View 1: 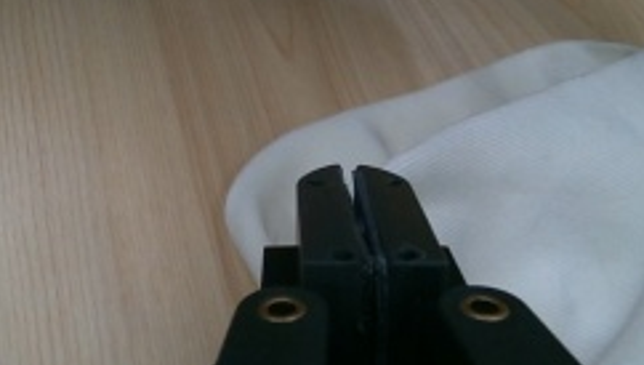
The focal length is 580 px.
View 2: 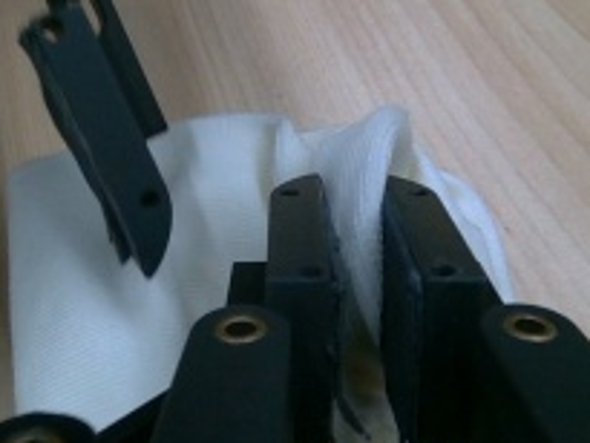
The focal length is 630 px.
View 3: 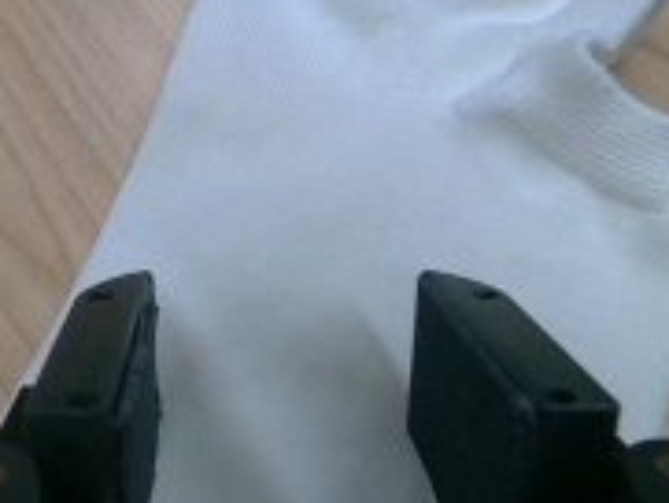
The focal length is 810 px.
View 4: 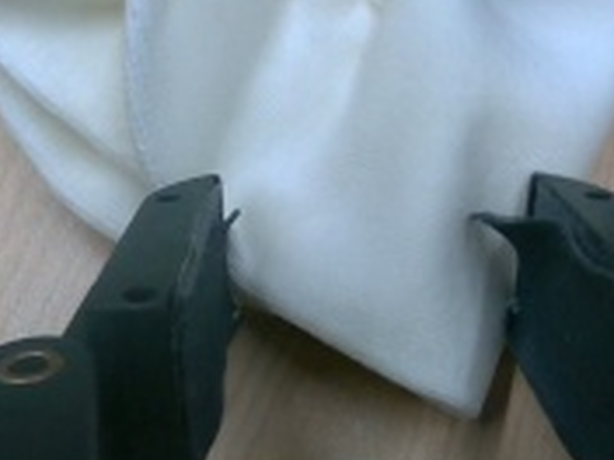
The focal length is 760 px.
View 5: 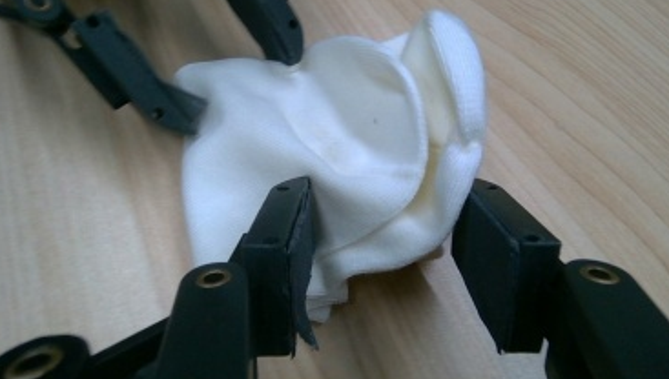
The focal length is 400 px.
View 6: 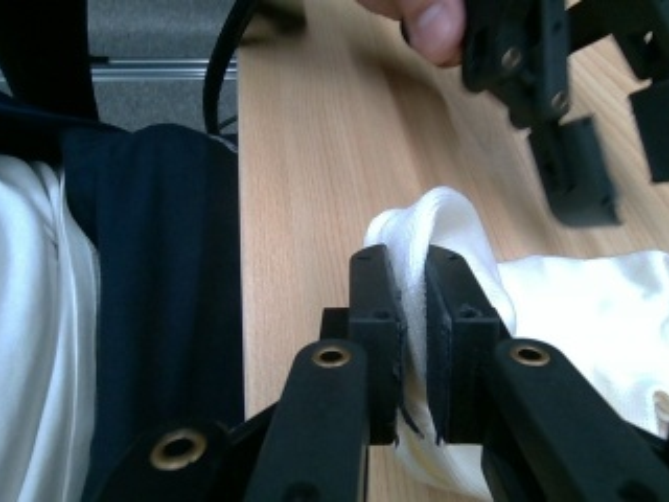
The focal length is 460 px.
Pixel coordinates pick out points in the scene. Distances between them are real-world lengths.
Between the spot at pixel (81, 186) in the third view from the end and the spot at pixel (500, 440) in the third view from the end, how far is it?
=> 6.7cm
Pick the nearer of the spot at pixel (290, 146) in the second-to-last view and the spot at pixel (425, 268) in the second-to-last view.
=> The spot at pixel (290, 146) in the second-to-last view
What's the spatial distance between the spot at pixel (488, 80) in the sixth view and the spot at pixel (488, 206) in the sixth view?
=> 7.4cm
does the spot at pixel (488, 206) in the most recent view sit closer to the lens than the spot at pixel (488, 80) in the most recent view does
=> No
